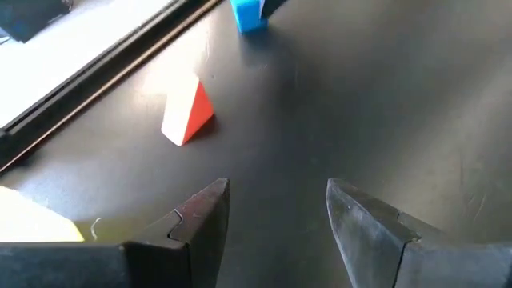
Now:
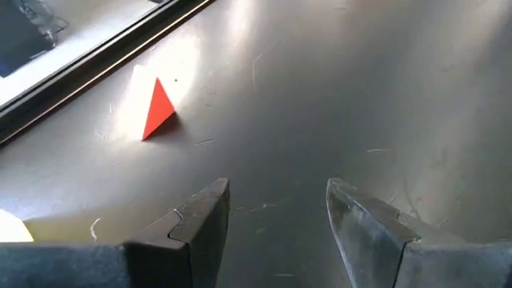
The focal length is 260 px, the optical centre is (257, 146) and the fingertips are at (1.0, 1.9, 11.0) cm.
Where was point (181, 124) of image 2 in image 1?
[219, 126]
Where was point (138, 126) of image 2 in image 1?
[179, 131]
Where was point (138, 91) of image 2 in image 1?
[179, 96]
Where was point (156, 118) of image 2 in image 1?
[196, 121]
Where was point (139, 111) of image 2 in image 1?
[180, 116]
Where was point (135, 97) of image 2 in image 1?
[176, 102]
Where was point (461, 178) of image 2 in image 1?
out of view
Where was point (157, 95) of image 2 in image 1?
[198, 99]
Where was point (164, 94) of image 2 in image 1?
[205, 97]
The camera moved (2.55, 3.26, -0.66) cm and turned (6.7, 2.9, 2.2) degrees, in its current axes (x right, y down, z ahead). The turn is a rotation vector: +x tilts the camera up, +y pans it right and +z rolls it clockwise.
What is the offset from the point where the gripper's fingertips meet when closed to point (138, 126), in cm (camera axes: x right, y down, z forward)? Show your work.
In image 1: (179, 131)
Lens distortion: small
Corrected for the turn = (179, 131) rotated by (-6.7, -2.9, -2.2) degrees = (164, 165)
Parallax in y = 165 − 126 = 39 px
Pixels from centre = 165 − 146 = 19 px
Depth = (focal length × move down − pixels from centre × move ahead) ÷ parallax = (260 × 3.26 − 19 × (-0.66)) ÷ 39 = (847.6 − (-12.54)) ÷ 39 = 860.14 ÷ 39 = 22.1 cm
Right of the camera = (x − centre x) × depth ÷ focal length = (138 − 257) × 22.1 ÷ 260 = -10.1 cm
Down from the camera = (y − centre y) × depth ÷ focal length = (126 − 146) × 22.1 ÷ 260 = -1.7 cm
Offset = (right, down, depth) − fingertips = (-10.1, -1.7, 22.1) − (1.0, 1.9, 11.0) = (-11.1, -3.6, 11.1) cm
If I closed now, would that point be between the fingertips? no
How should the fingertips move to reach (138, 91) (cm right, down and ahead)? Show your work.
In image 1: (179, 96)
Lens distortion: small
Corrected for the turn = (179, 96) rotated by (-6.7, -2.9, -2.2) degrees = (164, 130)
Parallax in y = 130 − 91 = 39 px
Pixels from centre = 130 − 146 = -16 px
Depth = (focal length × move down − pixels from centre × move ahead) ÷ parallax = (260 × 3.26 − (-16) × (-0.66)) ÷ 39 = (847.6 − 10.56) ÷ 39 = 837.04 ÷ 39 = 21.5 cm
Right of the camera = (x − centre x) × depth ÷ focal length = (138 − 257) × 21.5 ÷ 260 = -9.8 cm
Down from the camera = (y − centre y) × depth ÷ focal length = (91 − 146) × 21.5 ÷ 260 = -4.5 cm
Offset = (right, down, depth) − fingertips = (-9.8, -4.5, 21.5) − (1.0, 1.9, 11.0) = (-10.8, -6.4, 10.5) cm
If I closed now, would that point be between the fingertips? no
